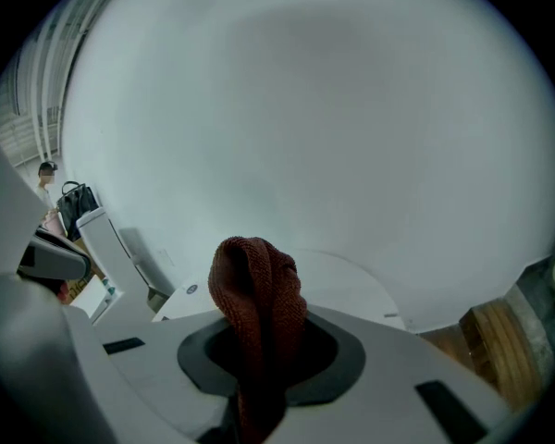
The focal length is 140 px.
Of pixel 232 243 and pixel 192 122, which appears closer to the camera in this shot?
pixel 232 243

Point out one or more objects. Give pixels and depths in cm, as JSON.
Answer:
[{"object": "cloth", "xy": [256, 295], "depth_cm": 7.2}]

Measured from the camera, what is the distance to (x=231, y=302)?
0.206ft

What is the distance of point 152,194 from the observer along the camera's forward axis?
0.342 m

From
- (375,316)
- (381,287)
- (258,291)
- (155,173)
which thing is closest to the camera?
(258,291)

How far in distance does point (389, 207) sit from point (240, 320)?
26.8 cm

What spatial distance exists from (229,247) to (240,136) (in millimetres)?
217

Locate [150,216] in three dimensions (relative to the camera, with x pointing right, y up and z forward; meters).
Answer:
(-0.446, 0.024, 0.389)

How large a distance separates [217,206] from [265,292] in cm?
26.6

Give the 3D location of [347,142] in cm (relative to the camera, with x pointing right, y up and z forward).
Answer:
(10.5, 12.0, 18.4)

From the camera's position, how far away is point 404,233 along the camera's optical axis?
0.695ft

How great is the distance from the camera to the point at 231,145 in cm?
23.0

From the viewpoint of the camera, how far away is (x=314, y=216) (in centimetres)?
24.8

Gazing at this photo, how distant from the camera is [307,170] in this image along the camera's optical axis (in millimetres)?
218

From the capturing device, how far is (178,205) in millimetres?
327

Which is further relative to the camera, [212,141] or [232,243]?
[212,141]

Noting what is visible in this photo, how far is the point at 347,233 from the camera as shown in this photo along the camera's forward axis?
9.61 inches

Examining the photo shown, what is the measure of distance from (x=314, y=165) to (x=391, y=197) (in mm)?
143
